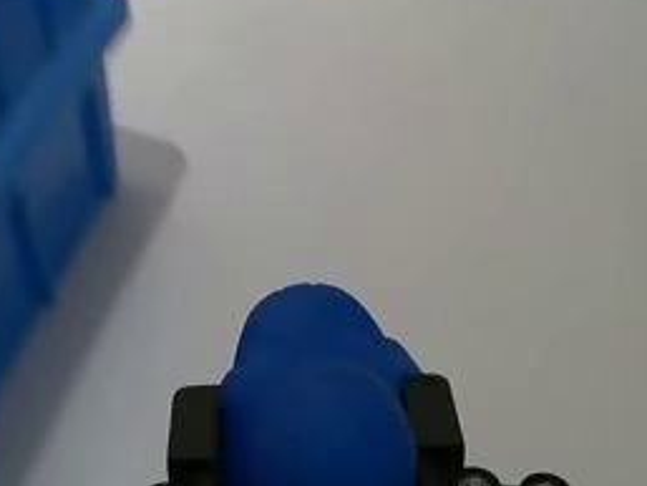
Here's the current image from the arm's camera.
* **far object the point at x=628, y=414 vs the point at x=524, y=227:** The point at x=524, y=227.
* **the blue doll located at x=318, y=449 z distance from camera:** 6.1 inches.
* **the point at x=522, y=215 vs the point at x=31, y=107 farther:** The point at x=522, y=215.
